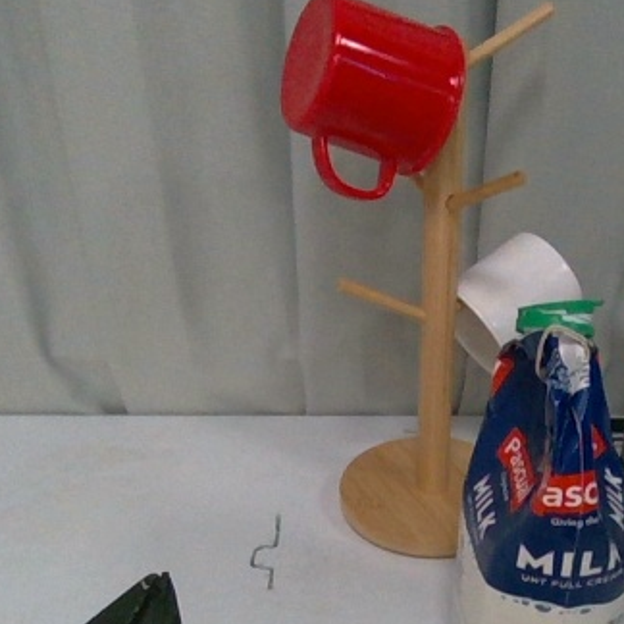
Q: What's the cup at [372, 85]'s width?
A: About 0.087 m across.
